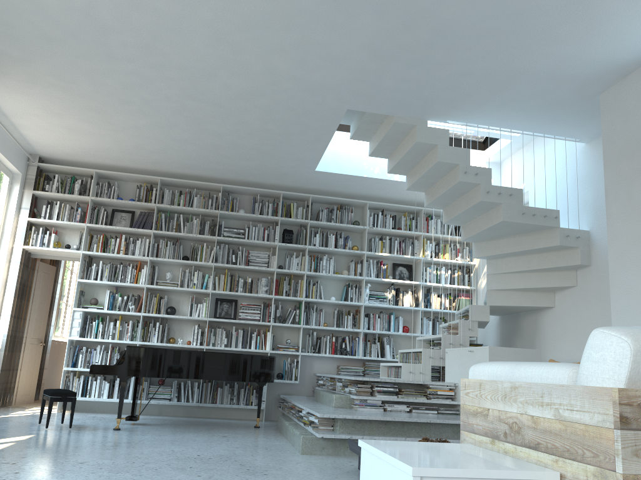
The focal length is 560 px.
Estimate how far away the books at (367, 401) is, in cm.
548.4
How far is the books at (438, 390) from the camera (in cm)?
575.0
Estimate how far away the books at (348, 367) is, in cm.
771.7
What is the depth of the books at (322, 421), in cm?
499.3
